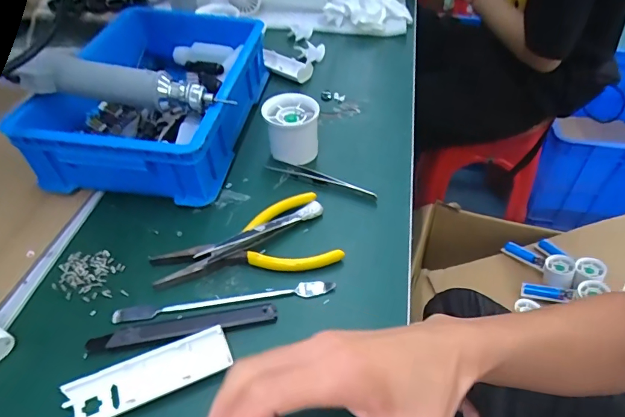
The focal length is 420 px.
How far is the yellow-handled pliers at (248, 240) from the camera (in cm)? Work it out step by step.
Edges: (152, 284), (319, 216)
Actual size across the view ~ 15.6 cm
Apparent size = sqrt((319 - 152)**2 + (284 - 216)**2) = 180 px
Distance = focal length * actual size / apparent size = 420 * 15.6 / 180 = 36.4 cm
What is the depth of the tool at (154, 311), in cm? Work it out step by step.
Edges: (112, 317), (335, 286)
Actual size across the view ~ 17.7 cm
Apparent size = sqrt((335 - 112)**2 + (317 - 286)**2) = 225 px
Distance = focal length * actual size / apparent size = 420 * 17.7 / 225 = 33.0 cm
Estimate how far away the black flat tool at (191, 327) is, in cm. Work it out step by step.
Edges: (86, 344), (277, 310)
Actual size across the view ~ 14.4 cm
Apparent size = sqrt((277 - 86)**2 + (344 - 310)**2) = 194 px
Distance = focal length * actual size / apparent size = 420 * 14.4 / 194 = 31.2 cm
